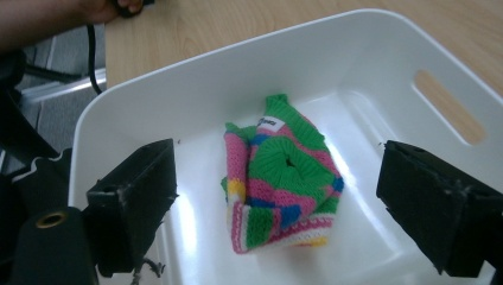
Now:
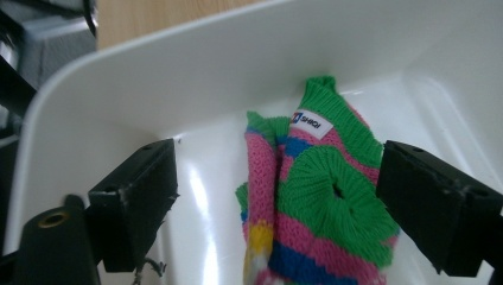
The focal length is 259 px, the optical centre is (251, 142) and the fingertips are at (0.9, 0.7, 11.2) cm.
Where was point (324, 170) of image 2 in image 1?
[279, 148]
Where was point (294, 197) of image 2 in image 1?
[259, 166]
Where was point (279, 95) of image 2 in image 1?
[248, 111]
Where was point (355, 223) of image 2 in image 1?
[302, 181]
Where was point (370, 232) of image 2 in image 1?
[312, 183]
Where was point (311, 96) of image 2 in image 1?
[270, 107]
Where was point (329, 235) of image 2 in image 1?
[283, 186]
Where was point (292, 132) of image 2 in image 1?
[257, 131]
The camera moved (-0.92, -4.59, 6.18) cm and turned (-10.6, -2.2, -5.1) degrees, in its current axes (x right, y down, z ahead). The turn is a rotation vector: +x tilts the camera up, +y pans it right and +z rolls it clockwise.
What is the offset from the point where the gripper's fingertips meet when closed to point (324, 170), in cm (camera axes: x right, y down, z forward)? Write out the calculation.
Match in image 1: (279, 148)
Lens distortion: small
Without the rotation = (279, 148) rotated by (10.6, 2.2, 5.1) degrees = (291, 103)
Disparity in y = 103 - 170 = -67 px
Pixels from centre = 103 - 142 = -39 px
Depth = (focal length * move down - pixels from centre * move ahead) / disparity = (259 * (-4.59) - (-39) * 6.18) / (-67) = (-1188.81 - (-241.02)) / (-67) = -947.79 / (-67) = 14.1 cm
Right of the camera = (x - centre x) * depth / focal length = (324 - 251) * 14.1 / 259 = 4.0 cm
Down from the camera = (y - centre y) * depth / focal length = (170 - 142) * 14.1 / 259 = 1.5 cm
Offset = (right, down, depth) - fingertips = (4.0, 1.5, 14.1) - (0.9, 0.7, 11.2) = (3.1, 0.8, 2.9) cm
If I closed now, would that point be between the fingertips? no
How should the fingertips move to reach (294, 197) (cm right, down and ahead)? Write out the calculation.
Match in image 1: (259, 166)
Lens distortion: small
Without the rotation = (259, 166) rotated by (10.6, 2.2, 5.1) degrees = (269, 119)
Disparity in y = 119 - 197 = -78 px
Pixels from centre = 119 - 142 = -23 px
Depth = (focal length * move down - pixels from centre * move ahead) / disparity = (259 * (-4.59) - (-23) * 6.18) / (-78) = (-1188.81 - (-142.14)) / (-78) = -1046.67 / (-78) = 13.4 cm
Right of the camera = (x - centre x) * depth / focal length = (294 - 251) * 13.4 / 259 = 2.2 cm
Down from the camera = (y - centre y) * depth / focal length = (197 - 142) * 13.4 / 259 = 2.8 cm
Offset = (right, down, depth) - fingertips = (2.2, 2.8, 13.4) - (0.9, 0.7, 11.2) = (1.3, 2.1, 2.2) cm
If I closed now, would that point be between the fingertips? no
